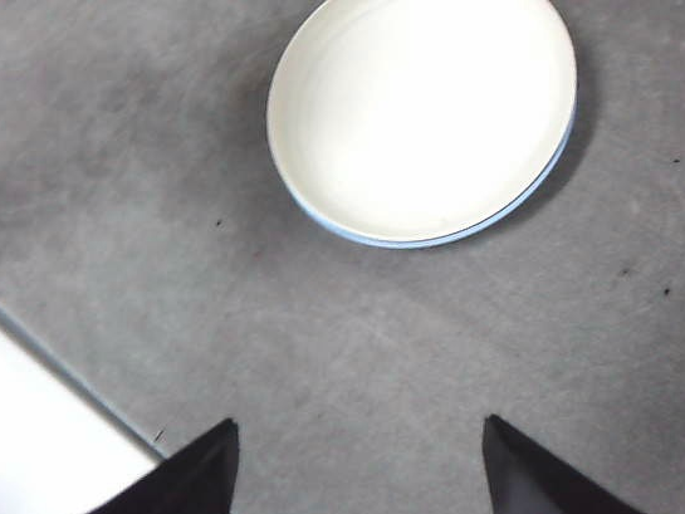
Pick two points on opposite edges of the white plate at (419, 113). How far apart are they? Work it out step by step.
Actual size: about 19.8 cm
Opposite edges: (268, 123), (571, 123)
Apparent size = 571 - 268 = 303 px
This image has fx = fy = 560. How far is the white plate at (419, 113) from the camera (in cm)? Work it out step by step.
Depth = focal length * actual size / apparent size = 560 * 19.8 / 303 = 36.6 cm
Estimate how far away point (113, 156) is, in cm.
47.0
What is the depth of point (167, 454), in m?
0.376
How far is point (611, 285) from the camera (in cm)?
33.0
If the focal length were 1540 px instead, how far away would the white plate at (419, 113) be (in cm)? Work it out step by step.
Depth = focal length * actual size / apparent size = 1540 * 19.8 / 303 = 100.6 cm
